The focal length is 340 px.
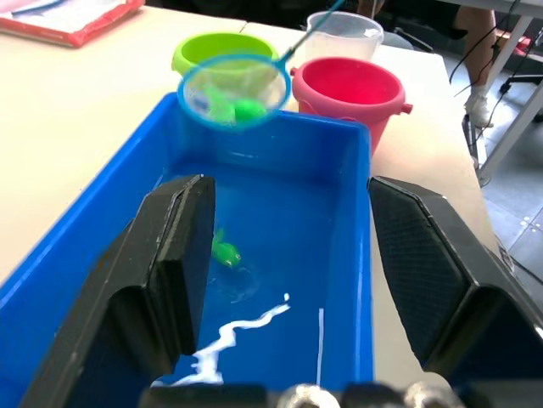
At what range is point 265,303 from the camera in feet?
0.762

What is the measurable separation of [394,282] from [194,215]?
5.0cm

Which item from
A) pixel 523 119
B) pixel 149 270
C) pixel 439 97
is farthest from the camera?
pixel 523 119

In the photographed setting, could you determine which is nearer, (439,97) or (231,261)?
(231,261)

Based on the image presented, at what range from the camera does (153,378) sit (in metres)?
0.063

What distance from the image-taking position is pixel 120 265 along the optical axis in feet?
0.185

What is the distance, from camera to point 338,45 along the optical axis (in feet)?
1.249

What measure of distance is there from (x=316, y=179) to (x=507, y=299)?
26.9 centimetres

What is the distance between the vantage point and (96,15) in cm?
59.7

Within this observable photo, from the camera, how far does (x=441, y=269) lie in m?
0.061

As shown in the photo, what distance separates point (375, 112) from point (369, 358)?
22.1 cm

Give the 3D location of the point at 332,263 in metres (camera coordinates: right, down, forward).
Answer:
(0.046, 0.046, 0.250)

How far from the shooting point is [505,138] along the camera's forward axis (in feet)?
3.392

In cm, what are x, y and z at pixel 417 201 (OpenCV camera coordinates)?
(3.1, 0.0, 7.1)

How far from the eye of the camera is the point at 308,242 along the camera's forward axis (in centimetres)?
27.3

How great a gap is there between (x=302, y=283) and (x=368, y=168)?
0.098 meters

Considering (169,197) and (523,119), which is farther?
(523,119)

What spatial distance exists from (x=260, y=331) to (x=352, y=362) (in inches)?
3.06

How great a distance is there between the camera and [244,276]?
24.4cm

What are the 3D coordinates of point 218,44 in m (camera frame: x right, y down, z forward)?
(-0.065, -0.193, 0.409)

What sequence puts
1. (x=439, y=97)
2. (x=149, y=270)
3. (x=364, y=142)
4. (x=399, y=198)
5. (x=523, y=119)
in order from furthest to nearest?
(x=523, y=119) > (x=439, y=97) > (x=364, y=142) > (x=399, y=198) > (x=149, y=270)

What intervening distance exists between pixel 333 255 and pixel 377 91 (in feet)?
0.698
